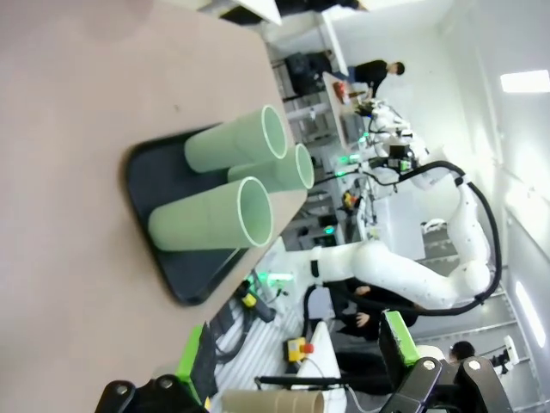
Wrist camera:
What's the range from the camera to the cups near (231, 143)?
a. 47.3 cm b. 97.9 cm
a
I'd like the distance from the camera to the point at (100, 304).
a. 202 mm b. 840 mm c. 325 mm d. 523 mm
c
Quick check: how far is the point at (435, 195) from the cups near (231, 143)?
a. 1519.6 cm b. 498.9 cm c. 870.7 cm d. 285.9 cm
b
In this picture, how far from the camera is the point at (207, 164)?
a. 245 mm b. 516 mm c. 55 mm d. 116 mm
b
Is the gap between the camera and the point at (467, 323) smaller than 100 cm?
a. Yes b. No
b
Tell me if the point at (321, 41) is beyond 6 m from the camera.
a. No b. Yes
a
